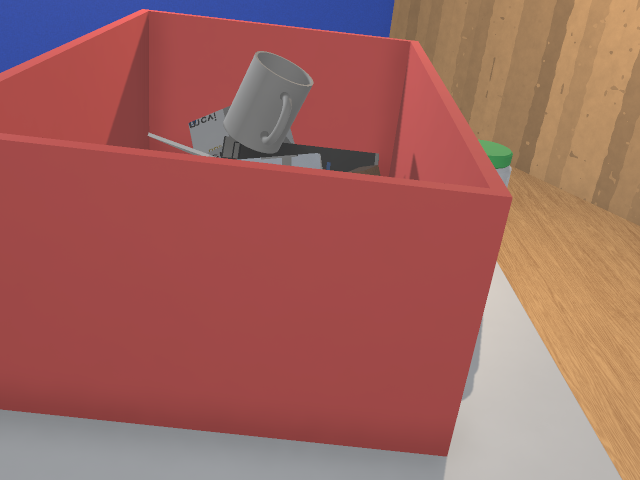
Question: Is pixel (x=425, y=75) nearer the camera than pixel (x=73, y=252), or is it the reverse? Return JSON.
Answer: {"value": "pixel (x=73, y=252)"}

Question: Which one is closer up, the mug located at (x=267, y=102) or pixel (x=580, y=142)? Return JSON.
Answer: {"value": "mug located at (x=267, y=102)"}

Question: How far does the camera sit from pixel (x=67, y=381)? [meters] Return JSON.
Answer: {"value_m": 0.501}

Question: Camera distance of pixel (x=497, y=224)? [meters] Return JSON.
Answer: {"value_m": 0.433}

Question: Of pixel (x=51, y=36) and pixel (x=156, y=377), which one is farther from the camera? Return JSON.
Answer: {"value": "pixel (x=51, y=36)"}

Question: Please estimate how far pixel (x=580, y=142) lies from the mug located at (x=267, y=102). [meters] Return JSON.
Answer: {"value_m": 3.177}

